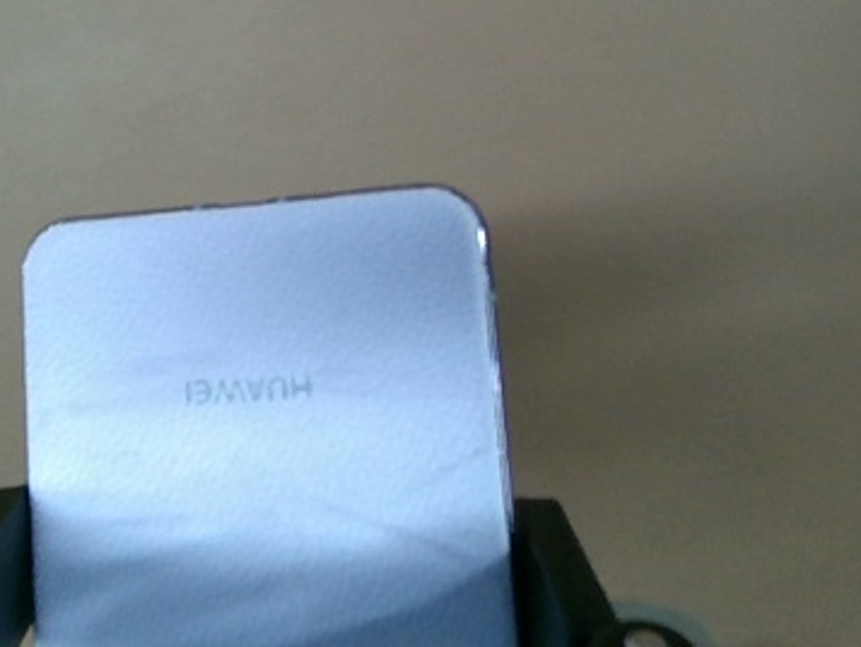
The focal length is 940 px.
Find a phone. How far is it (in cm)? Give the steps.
Pixel: (271, 462)
Opposite edges: (30, 491), (507, 473)
Size in the image = sqrt((507 - 30)**2 + (491 - 473)**2) = 477 px
Real size ~ 7.3 cm
Depth = focal length * real size / size in the image = 940 * 7.3 / 477 = 14.4 cm
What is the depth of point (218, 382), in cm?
14.5
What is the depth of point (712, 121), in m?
0.36
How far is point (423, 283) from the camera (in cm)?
14.3
